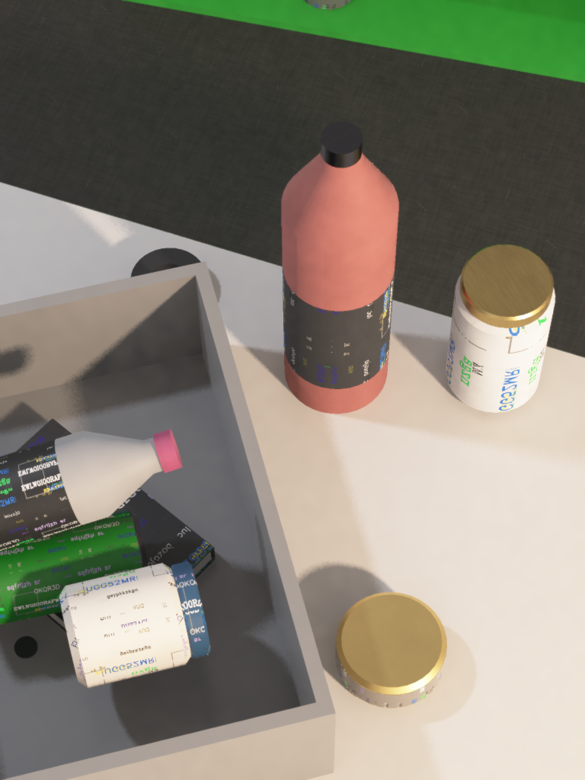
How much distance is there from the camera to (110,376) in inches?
62.66

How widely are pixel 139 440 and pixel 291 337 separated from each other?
189mm

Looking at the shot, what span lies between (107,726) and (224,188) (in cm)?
142.3

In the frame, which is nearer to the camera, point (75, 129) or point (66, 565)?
point (66, 565)

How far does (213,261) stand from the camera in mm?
1657

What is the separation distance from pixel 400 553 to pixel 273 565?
149mm

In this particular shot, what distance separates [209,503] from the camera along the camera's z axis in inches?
60.14

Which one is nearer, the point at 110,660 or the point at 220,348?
the point at 110,660

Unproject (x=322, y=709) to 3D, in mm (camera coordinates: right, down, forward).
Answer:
(21, 224, 1309)

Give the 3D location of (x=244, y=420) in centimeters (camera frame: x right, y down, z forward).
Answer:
(-3.6, 2.4, 143.2)

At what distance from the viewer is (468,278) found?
1.473 m

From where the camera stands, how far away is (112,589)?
136.2 cm

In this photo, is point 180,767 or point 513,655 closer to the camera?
point 180,767

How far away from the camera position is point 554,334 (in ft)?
8.536

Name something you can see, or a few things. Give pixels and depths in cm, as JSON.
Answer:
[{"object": "jar", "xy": [500, 327], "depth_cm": 146.7}]

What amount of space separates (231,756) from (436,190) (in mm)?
1533

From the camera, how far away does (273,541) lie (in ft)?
4.521

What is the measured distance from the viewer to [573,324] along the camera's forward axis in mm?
2610
